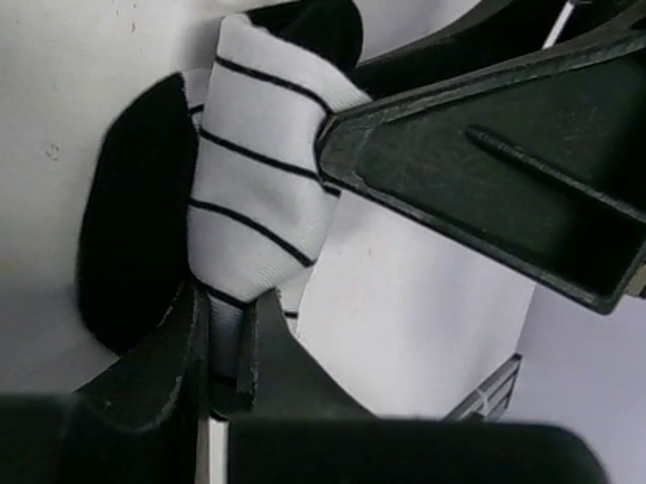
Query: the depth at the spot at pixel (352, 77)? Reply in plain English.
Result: 16.9cm, roughly.
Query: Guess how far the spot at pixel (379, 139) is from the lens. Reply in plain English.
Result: 13.3cm or so.
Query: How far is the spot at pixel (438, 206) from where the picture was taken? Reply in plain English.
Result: Maybe 14.2cm.
